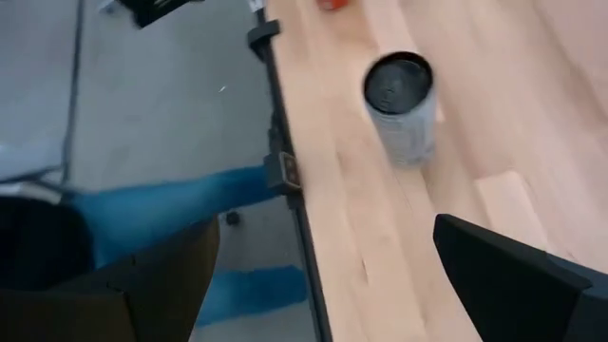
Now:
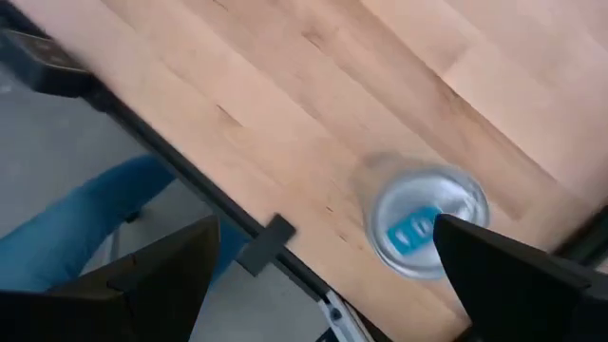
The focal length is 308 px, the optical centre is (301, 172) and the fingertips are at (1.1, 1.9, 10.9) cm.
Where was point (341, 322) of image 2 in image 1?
out of view
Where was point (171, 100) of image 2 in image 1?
[335, 235]
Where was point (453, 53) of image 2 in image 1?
out of view
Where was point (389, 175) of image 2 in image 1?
out of view
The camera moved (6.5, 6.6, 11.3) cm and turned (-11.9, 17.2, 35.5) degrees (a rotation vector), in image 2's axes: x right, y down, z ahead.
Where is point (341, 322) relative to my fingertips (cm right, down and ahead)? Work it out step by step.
Same point in image 1: out of view, so can't triangulate
Depth ≈ 27.2 cm
Right of the camera = (x - centre x) · depth / focal length = (341 - 301) · 27.2 / 308 = 3.5 cm
Down from the camera = (y - centre y) · depth / focal length = (322 - 172) · 27.2 / 308 = 13.2 cm
Offset = (right, down, depth) - fingertips = (3.5, 13.2, 27.2) - (1.1, 1.9, 10.9) = (2.4, 11.3, 16.3) cm
Between the fingers? no
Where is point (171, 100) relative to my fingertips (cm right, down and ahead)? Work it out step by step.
Same point in image 1: (335, 235)
Lens distortion: small
With the camera's turn undone = (335, 235) rotated by (11.9, -17.2, -35.5) degrees = (258, 171)
Parallax in x = 258 - 171 = 87 px
Pixels from centre = 258 - 301 = -43 px
Depth = (focal length · move right - pixels from centre · move ahead) / parallax = (308 · 6.5 - (-43) · 11.3) / 87 = (2002 - (-485.9)) / 87 = 2487.9 / 87 = 28.6 cm
Right of the camera = (x - centre x) · depth / focal length = (171 - 301) · 28.6 / 308 = -12.1 cm
Down from the camera = (y - centre y) · depth / focal length = (100 - 172) · 28.6 / 308 = -6.7 cm
Offset = (right, down, depth) - fingertips = (-12.1, -6.7, 28.6) - (1.1, 1.9, 10.9) = (-13.2, -8.6, 17.7) cm
Between the fingers? no
